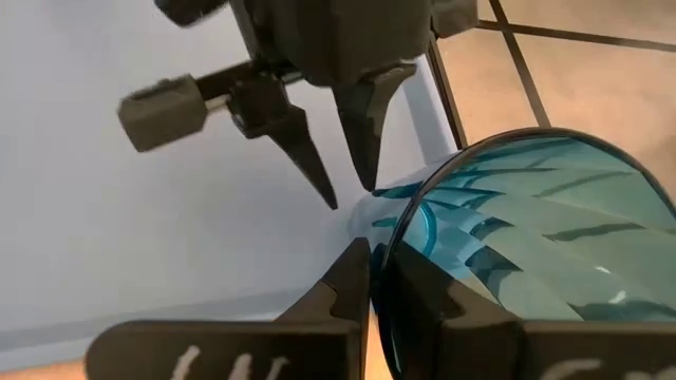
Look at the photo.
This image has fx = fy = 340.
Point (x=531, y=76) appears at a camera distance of 62.5 inches.
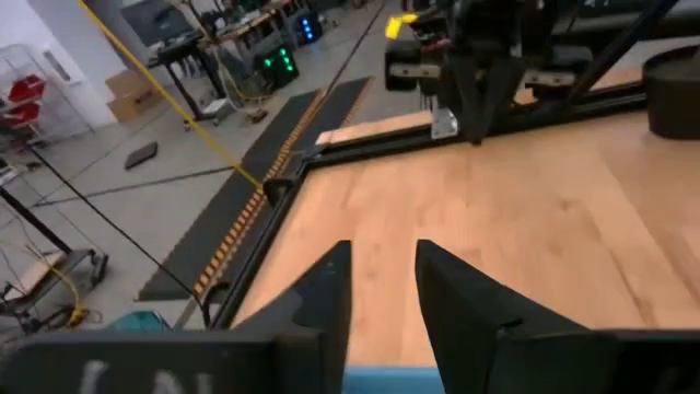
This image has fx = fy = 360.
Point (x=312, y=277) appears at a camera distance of 3.1 inches.
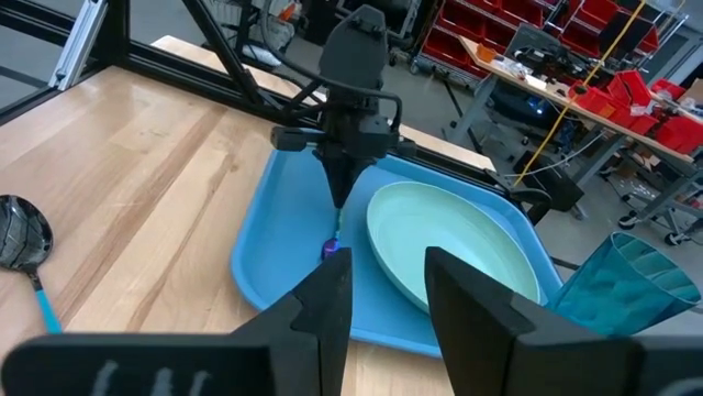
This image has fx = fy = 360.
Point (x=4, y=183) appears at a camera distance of 12.6 inches.
